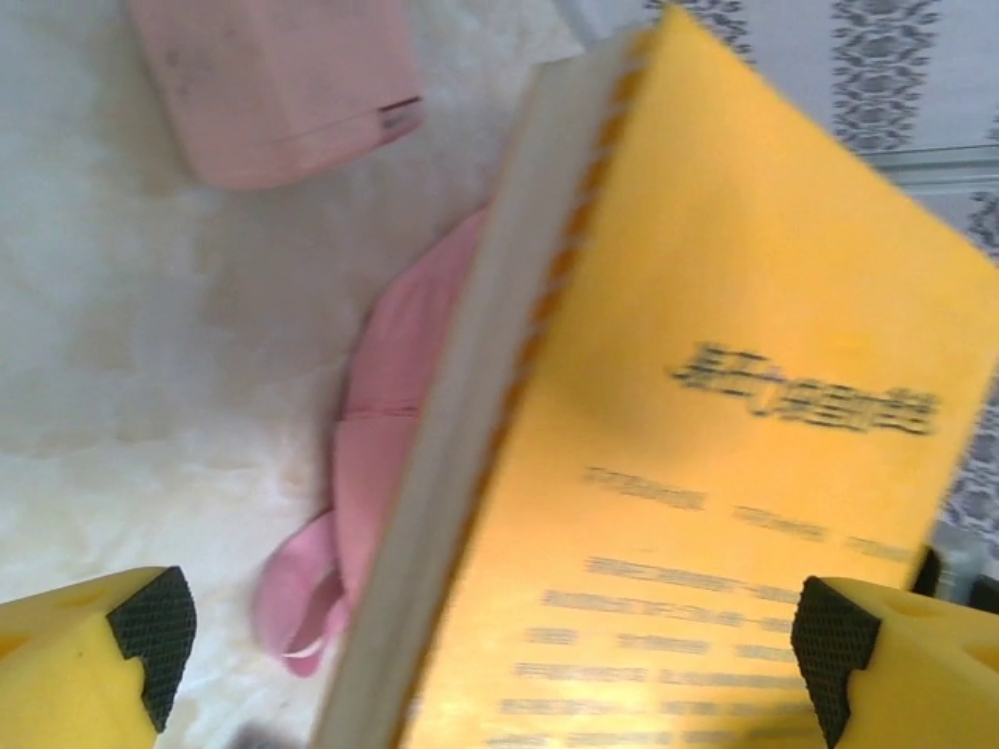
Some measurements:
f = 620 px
### Of the right or left border of the picture, which does the book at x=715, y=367 sit away from?
left

### To set a sponge in the opposite half of the image from the book, should the robot put it in the right or left half?
left

### Which half of the photo could be discarded by mistake without losing the small pink box at x=283, y=89, right or left?
right

